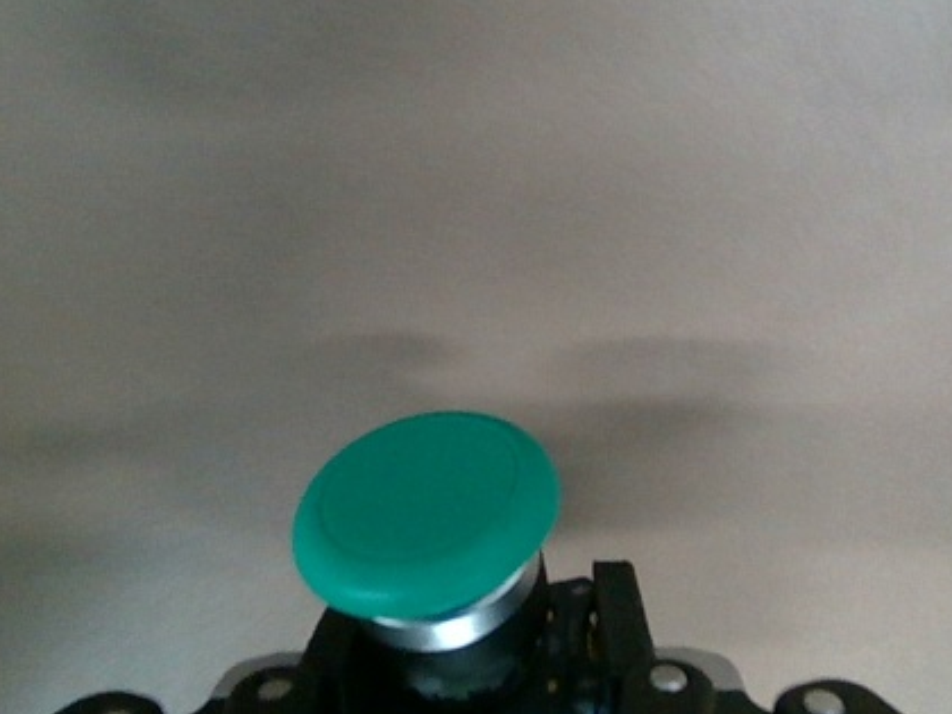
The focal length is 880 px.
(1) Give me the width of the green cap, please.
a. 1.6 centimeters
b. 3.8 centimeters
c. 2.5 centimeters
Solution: b. 3.8 centimeters
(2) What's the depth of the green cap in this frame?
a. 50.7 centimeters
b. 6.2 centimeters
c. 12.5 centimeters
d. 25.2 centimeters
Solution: c. 12.5 centimeters
